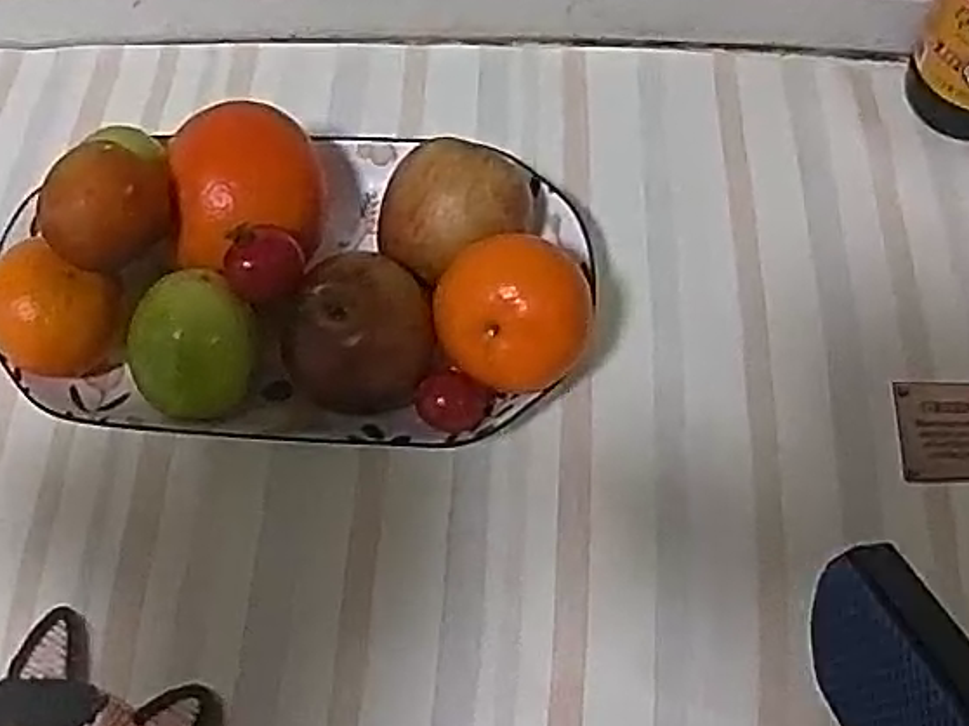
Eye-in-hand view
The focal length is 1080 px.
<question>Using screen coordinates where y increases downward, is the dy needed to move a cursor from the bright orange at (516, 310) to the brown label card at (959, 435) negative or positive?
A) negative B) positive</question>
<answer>B</answer>
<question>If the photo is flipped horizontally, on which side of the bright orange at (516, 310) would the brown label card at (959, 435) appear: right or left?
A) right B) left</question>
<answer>B</answer>
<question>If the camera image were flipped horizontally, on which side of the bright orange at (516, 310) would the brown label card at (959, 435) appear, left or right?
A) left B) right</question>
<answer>A</answer>
